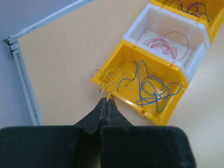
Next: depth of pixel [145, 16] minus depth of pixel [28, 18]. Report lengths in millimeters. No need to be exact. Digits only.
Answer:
-111
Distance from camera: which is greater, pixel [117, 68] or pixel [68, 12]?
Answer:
pixel [68, 12]
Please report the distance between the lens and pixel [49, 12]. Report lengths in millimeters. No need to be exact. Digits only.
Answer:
461
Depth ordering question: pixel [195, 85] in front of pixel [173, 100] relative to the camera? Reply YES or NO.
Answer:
NO.
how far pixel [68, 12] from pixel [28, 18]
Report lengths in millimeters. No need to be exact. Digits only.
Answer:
131
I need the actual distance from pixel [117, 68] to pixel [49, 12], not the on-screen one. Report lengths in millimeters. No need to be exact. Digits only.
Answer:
325
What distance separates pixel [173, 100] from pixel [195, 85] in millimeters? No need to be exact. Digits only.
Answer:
93
